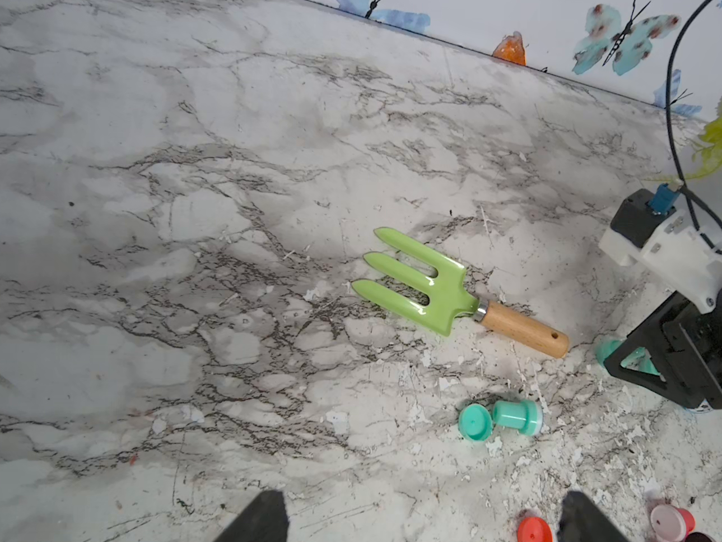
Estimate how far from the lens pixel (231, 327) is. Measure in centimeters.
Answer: 27.4
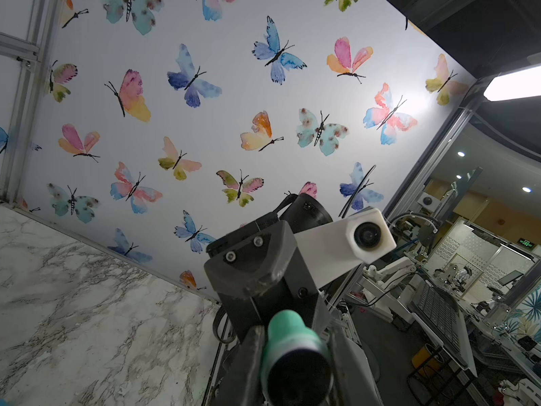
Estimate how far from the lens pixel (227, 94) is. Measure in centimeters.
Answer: 64.6
